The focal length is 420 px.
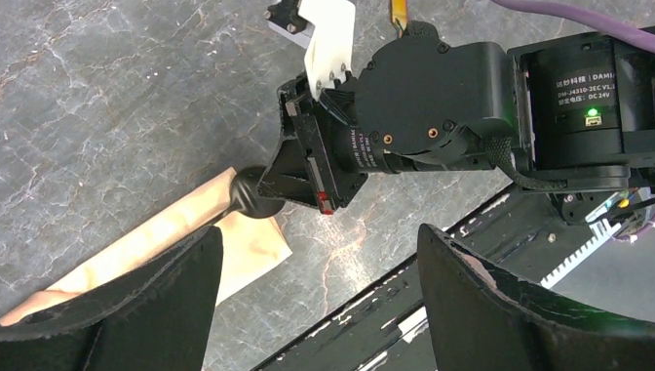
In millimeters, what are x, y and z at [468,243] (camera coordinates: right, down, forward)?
(162, 67, 488)

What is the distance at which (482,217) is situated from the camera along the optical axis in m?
0.496

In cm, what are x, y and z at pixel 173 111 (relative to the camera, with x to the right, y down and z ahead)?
(-14.8, -7.0, 40.0)

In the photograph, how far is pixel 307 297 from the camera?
1.402 feet

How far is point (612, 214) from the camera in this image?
1.822ft

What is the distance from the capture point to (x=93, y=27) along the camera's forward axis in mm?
383

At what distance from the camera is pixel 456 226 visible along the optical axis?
491 millimetres

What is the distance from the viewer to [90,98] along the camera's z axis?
37.9 cm

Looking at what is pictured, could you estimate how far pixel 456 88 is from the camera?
0.183m

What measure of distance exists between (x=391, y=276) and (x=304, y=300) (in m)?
0.099

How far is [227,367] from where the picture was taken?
39.9 centimetres

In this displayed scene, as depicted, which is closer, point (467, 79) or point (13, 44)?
point (467, 79)

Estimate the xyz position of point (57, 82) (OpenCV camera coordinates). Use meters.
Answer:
(-0.242, -0.092, 0.371)

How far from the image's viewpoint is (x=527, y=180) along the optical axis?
0.235 meters

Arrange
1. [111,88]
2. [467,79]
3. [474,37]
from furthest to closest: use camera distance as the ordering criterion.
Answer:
[474,37] > [111,88] > [467,79]

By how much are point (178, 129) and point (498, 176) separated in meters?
0.367

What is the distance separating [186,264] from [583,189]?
214 millimetres

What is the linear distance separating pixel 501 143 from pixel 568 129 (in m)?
0.042

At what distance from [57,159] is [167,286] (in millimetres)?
343

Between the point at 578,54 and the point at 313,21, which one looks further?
the point at 313,21

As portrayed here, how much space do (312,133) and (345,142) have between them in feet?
0.077

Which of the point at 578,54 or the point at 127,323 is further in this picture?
the point at 578,54

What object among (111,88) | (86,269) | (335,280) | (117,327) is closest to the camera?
(117,327)
